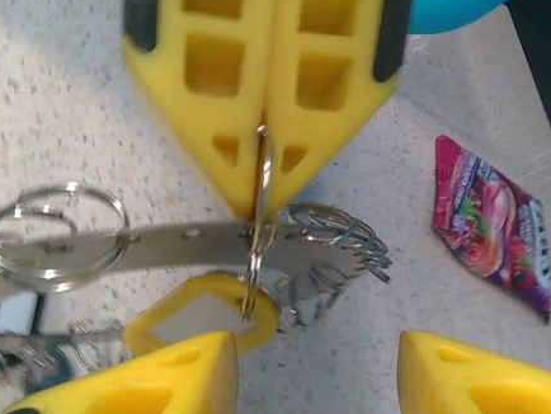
**Question:** If someone pokes the right side of the yellow tag seen at (205, 305) from the camera's perspective, does it slide farther or closer with respect to the candy packet seen at (488, 217)?
**Answer:** Farther

**Question:** If the yellow tag seen at (205, 305) is towed to the right on screen, is it being pulled toward the candy packet seen at (488, 217)?
**Answer:** Yes

